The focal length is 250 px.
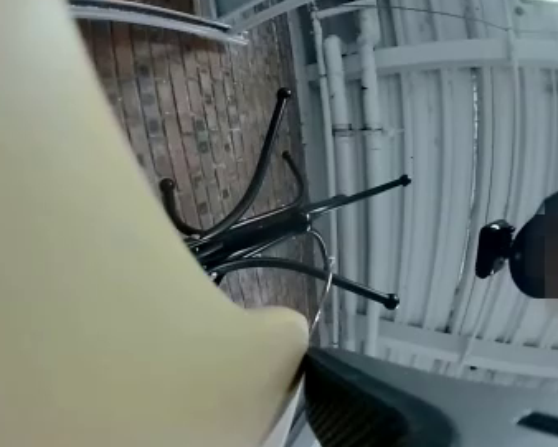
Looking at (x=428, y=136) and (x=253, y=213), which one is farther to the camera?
(x=428, y=136)

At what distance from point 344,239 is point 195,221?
929 mm

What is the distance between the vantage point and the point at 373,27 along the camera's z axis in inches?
40.90

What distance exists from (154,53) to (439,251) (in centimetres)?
189.0

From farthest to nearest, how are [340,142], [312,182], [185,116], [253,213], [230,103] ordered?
[312,182] > [340,142] > [253,213] > [230,103] > [185,116]

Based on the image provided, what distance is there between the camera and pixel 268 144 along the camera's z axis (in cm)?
32.8

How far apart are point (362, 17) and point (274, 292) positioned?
152.4 centimetres

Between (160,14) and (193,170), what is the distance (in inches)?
19.62

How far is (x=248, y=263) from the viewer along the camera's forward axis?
0.30 meters

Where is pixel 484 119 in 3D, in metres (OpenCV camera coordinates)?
(1.182, -0.598, 1.140)

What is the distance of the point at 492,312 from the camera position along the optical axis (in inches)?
56.38

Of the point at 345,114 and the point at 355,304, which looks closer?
the point at 345,114

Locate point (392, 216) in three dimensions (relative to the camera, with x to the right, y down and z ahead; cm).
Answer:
(78.9, -4.7, 165.6)

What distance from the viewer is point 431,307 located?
1694 millimetres

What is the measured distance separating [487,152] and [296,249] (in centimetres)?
128.6

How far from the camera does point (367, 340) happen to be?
1.65 metres

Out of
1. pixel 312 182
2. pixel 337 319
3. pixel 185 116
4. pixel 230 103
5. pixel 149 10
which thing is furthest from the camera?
pixel 337 319

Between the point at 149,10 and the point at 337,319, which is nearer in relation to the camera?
the point at 149,10

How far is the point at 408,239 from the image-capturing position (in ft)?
5.40

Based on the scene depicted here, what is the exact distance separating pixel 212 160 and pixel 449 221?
4.903 ft

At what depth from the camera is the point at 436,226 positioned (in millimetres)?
1511

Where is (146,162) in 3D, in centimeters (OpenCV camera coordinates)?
(-39.0, -18.1, 66.8)

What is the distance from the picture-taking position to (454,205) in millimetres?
1407
